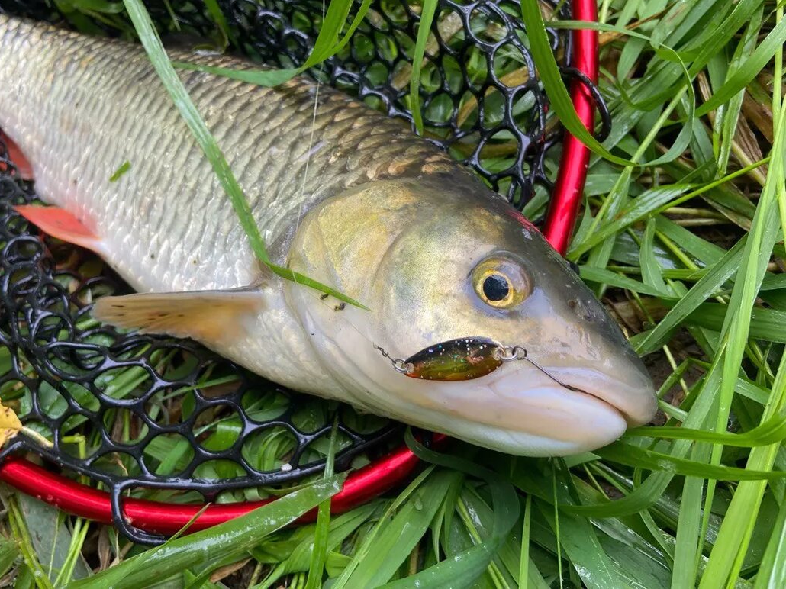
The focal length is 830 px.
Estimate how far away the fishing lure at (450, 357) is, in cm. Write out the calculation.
Edge pixels: (392, 365), (527, 353)
Real size ≈ 3.7 cm
Size in the image = √((527 − 392)² + (365 − 353)²) = 136 px
Distance = focal length × real size ÷ size in the image = 830 × 3.7 ÷ 136 = 22.6 cm
